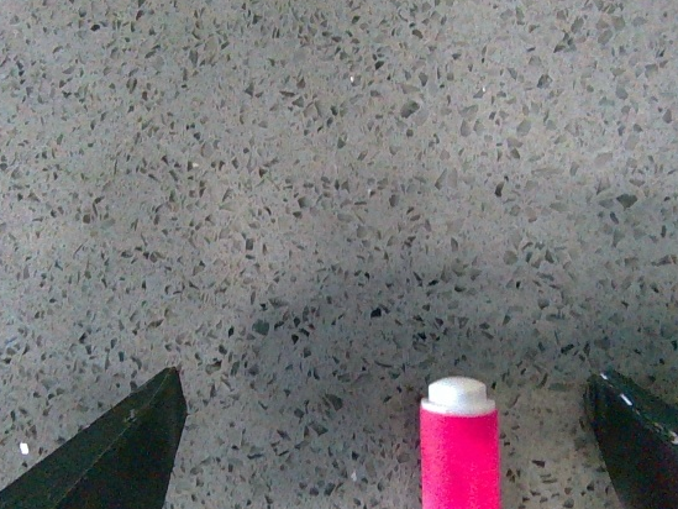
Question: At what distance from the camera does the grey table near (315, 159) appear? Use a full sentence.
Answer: The camera's distance to the grey table near (315, 159) comes out to 11.0 cm.

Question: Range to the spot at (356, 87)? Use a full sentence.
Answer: The camera depth at the spot at (356, 87) is 11.1 cm.

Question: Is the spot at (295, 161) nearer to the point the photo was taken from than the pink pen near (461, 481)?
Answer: No.

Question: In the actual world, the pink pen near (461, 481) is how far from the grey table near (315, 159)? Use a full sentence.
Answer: As the crow flies, the pink pen near (461, 481) to the grey table near (315, 159) is 7.2 cm.

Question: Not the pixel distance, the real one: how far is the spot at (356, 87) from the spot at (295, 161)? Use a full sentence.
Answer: The vector from the spot at (356, 87) to the spot at (295, 161) has a length of 2.1 cm.

